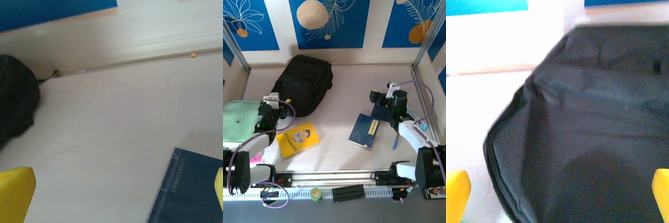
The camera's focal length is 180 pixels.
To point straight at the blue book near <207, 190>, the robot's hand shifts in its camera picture down.
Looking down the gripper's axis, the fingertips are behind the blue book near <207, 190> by 4 in.
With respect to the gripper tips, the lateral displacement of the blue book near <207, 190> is 4 in right.
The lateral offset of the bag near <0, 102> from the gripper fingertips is 9 in left.
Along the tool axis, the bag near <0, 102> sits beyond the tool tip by 9 in.
